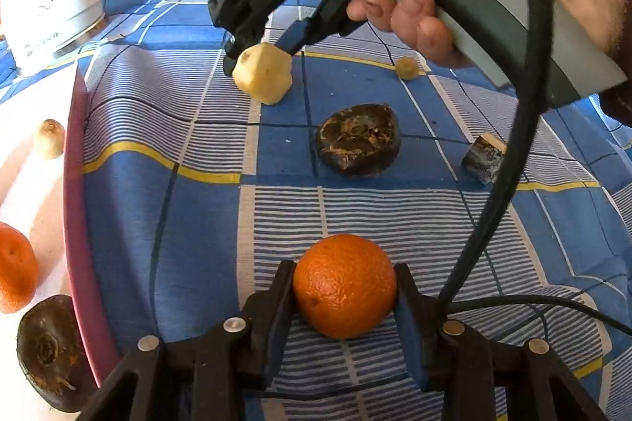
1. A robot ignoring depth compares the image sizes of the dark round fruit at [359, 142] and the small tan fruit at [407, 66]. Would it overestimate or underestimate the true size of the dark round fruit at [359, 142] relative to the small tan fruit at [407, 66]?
Overestimate.
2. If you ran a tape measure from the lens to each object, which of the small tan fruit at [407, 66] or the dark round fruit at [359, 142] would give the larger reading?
The small tan fruit.
